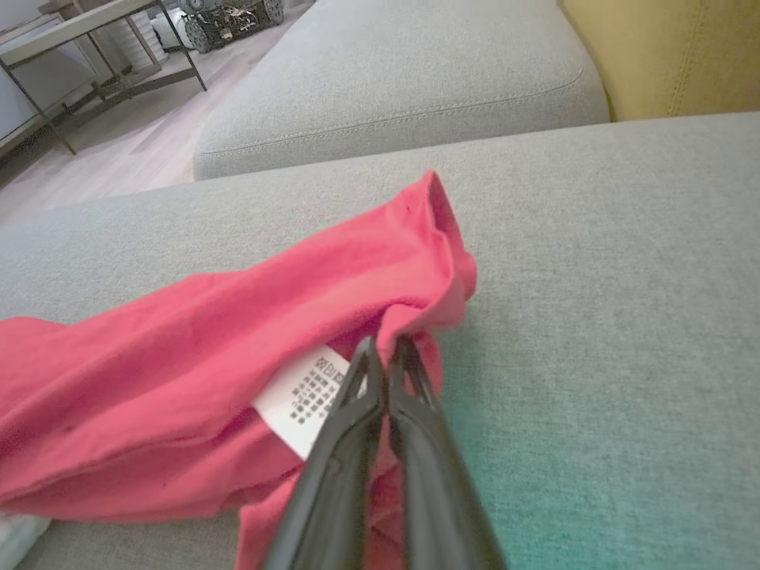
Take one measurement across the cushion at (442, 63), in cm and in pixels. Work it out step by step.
Real size ≈ 49.8 cm
Endpoints: (230, 94), (580, 44)
Size in pixels = sqrt((580 - 230)^2 + (94 - 44)^2) = 354 px
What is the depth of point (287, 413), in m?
0.101
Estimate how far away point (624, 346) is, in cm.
15.0
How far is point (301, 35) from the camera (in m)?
0.704
